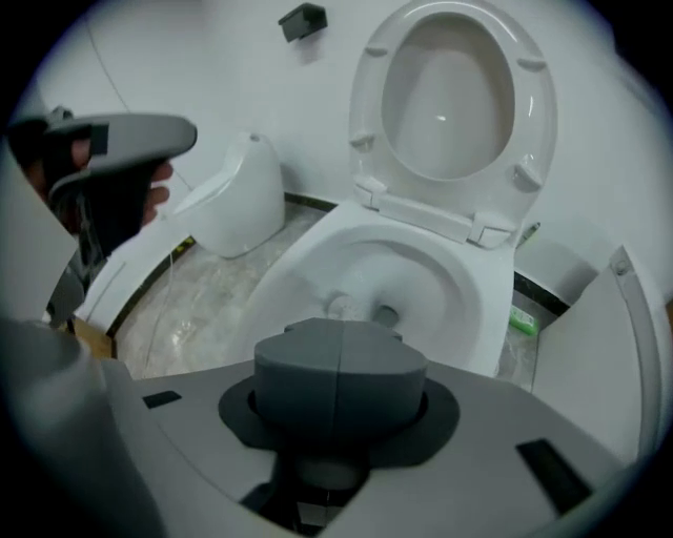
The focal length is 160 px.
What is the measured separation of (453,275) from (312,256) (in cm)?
25.6

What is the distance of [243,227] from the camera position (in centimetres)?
81.4

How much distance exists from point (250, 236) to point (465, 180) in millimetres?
1033

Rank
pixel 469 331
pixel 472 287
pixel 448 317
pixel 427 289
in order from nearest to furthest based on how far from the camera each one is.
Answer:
pixel 469 331 → pixel 472 287 → pixel 448 317 → pixel 427 289

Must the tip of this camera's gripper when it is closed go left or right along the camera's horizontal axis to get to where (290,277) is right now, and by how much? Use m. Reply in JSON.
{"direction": "left", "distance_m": 0.077}

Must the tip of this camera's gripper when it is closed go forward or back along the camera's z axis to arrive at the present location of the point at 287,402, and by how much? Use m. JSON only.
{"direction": "back", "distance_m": 0.060}

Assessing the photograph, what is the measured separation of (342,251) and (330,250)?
0.117 ft

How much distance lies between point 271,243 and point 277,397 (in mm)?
1072

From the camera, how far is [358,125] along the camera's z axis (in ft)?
0.78

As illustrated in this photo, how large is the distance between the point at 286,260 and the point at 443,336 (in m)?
0.32

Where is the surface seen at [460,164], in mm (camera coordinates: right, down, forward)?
(218, -193, 215)

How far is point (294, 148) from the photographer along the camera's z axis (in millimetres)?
826

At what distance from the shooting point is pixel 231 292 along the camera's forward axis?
0.79 meters

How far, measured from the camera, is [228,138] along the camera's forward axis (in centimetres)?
63.9

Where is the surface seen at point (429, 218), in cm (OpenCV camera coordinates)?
(16.0, -9.4, 25.5)

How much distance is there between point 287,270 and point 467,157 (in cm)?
37.9

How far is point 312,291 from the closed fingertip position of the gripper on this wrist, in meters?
0.21

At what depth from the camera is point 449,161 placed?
226 mm

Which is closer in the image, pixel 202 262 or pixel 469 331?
pixel 469 331

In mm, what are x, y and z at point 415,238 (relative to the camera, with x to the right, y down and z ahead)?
(147, -62, 288)

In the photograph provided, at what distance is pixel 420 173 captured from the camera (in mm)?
220

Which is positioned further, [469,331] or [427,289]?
[427,289]

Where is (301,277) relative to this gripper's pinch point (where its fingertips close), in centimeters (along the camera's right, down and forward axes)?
(-6.3, -3.9, 17.4)

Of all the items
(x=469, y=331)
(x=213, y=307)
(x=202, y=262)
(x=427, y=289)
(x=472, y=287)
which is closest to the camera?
(x=469, y=331)

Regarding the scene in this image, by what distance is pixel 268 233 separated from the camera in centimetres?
98.9

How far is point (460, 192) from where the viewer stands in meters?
0.20

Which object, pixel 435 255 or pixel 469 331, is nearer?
pixel 469 331
